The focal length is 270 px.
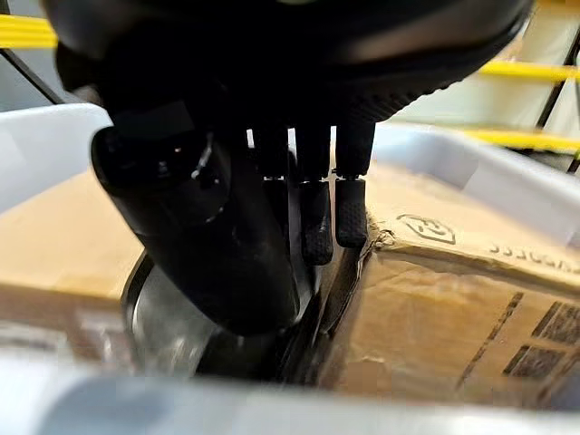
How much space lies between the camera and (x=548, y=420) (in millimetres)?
74

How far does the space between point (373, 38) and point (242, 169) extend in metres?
0.037

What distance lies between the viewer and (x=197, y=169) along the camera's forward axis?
0.181ft

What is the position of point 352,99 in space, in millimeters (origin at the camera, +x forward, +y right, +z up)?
(61, 14, 28)

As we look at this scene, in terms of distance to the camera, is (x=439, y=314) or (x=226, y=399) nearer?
(x=226, y=399)

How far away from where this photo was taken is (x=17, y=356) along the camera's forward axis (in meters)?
0.075

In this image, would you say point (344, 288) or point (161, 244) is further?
point (344, 288)

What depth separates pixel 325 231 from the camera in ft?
0.367

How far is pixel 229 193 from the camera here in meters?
0.062

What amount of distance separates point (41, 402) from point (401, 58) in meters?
0.108

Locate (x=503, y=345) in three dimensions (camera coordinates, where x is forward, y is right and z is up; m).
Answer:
(0.127, 0.099, -0.055)

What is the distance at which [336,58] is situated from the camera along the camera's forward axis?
5.1cm

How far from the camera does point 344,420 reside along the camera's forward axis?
7.6cm

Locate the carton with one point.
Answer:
(435,309)

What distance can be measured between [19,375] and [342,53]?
0.107 m

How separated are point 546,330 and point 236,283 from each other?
5.62 inches

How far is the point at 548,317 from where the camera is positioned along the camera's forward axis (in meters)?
0.120

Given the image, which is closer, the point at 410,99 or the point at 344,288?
the point at 410,99
